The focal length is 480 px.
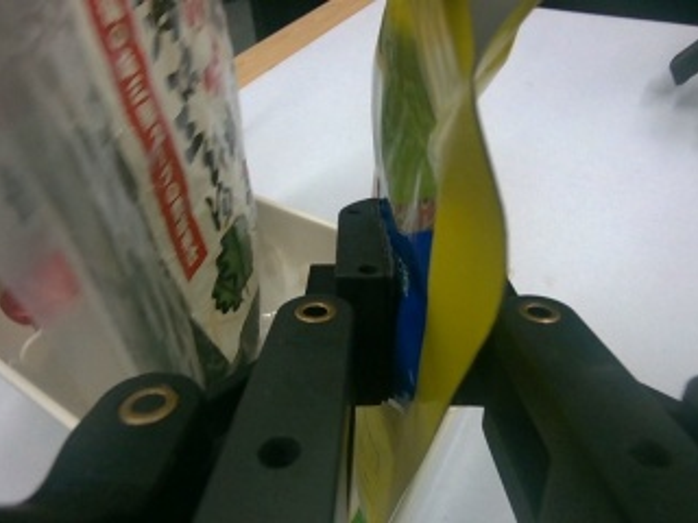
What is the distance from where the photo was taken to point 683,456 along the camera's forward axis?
49 mm

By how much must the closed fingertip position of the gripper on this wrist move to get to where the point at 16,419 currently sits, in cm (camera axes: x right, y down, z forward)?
(-18.1, 8.6, 14.3)

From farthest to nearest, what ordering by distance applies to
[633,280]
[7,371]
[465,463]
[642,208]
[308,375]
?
1. [642,208]
2. [633,280]
3. [465,463]
4. [7,371]
5. [308,375]

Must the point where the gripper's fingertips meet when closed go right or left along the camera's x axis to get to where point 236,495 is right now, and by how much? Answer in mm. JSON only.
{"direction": "left", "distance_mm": 21}

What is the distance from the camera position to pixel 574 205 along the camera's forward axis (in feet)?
1.058

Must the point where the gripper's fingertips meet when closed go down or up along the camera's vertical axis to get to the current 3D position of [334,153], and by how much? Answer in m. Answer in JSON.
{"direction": "up", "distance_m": 0.084}

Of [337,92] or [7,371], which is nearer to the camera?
[7,371]

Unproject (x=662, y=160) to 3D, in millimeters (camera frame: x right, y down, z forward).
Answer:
(240, -78, 349)

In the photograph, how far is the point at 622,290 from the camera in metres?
0.270

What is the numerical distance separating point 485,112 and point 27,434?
39.7 centimetres

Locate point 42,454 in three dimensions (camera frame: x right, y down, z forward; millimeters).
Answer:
(-148, 94, 235)

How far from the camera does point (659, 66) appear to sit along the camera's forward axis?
0.449m

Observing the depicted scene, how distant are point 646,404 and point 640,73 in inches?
19.61

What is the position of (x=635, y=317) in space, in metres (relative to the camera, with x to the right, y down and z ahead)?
(0.161, 0.031, 0.257)

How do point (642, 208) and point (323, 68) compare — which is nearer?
point (642, 208)

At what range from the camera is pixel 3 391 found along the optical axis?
263mm

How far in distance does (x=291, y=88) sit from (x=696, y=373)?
1.349 ft

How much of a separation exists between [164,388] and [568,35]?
58.4cm

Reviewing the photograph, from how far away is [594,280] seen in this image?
0.911 feet

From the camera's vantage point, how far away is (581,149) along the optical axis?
0.367 metres

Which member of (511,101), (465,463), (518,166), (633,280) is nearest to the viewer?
(465,463)

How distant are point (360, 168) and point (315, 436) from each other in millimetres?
334

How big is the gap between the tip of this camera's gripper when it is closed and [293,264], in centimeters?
17.9

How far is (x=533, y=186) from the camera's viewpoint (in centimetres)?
34.1

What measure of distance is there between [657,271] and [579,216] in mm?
61

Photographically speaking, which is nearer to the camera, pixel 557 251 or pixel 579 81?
pixel 557 251

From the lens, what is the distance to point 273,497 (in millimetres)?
47
